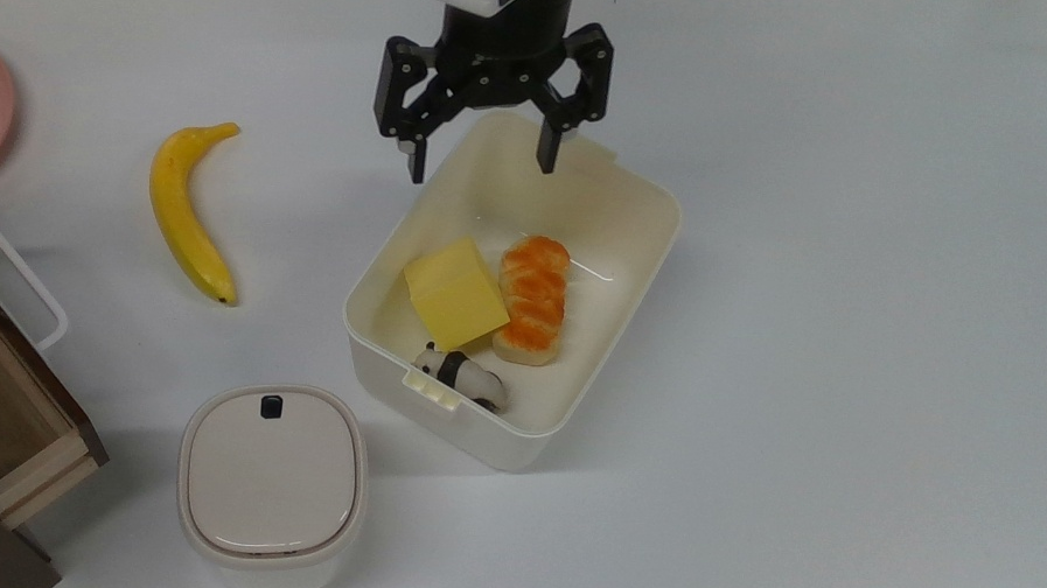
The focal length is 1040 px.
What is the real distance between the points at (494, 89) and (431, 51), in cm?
4.9
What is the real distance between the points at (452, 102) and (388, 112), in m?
0.041
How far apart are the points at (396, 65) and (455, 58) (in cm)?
3.7
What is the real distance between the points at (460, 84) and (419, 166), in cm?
6.8
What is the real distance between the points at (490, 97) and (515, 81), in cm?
1.8
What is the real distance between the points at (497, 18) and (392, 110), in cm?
9.5
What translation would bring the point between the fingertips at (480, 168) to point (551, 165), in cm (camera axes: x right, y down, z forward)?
4.8, -0.2, -0.6
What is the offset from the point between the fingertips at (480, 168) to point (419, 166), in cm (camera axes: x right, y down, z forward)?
-4.3, 0.2, -2.6
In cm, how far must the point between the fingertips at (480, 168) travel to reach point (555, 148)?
5.3
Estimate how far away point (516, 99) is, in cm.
66.8
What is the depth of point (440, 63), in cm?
63.8
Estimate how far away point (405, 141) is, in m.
0.685
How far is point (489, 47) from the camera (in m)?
0.607
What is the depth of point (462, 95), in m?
0.649
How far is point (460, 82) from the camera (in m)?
0.649
